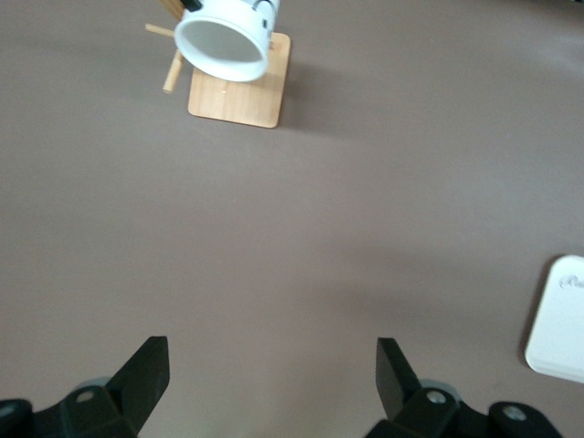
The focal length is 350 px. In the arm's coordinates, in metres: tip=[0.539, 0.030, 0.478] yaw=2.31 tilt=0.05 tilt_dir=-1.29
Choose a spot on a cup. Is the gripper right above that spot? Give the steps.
Cup: pixel (222, 36)
Where the gripper would land: (302, 239)
Gap right in the image ≈ -0.071 m
Gap up in the image ≈ 0.242 m
Image right, in the arm's axes = (cos(yaw), sin(yaw)) = (cos(2.31), sin(2.31)) = (-0.674, 0.739)
Image up, in the arm's axes = (-sin(yaw), cos(yaw)) = (-0.739, -0.674)
Move = gap right * image right + gap up * image up = -0.071 * (-0.674, 0.739) + 0.242 * (-0.739, -0.674) = (-0.131, -0.216) m
New position = tip + move = (0.539, 0.030) + (-0.131, -0.216) = (0.408, -0.186) m
Length of the move = sqrt((-0.131)^2 + (-0.216)^2) = 0.253 m
Lined up (within 0.02 m)? 0.253 >= 0.02, so no
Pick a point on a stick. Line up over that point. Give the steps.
Stick: pixel (169, 86)
Where the gripper would land: (302, 239)
Gap right in the image ≈ -0.137 m
Gap up in the image ≈ 0.200 m
Image right, in the arm's axes = (cos(yaw), sin(yaw)) = (cos(2.31), sin(2.31)) = (-0.674, 0.739)
Image up, in the arm's axes = (-sin(yaw), cos(yaw)) = (-0.739, -0.674)
Move = gap right * image right + gap up * image up = -0.137 * (-0.674, 0.739) + 0.200 * (-0.739, -0.674) = (-0.055, -0.236) m
New position = tip + move = (0.539, 0.030) + (-0.055, -0.236) = (0.484, -0.206) m
Length of the move = sqrt((-0.055)^2 + (-0.236)^2) = 0.242 m
Lined up to begin with (within 0.02 m)? 0.242 >= 0.02, so no
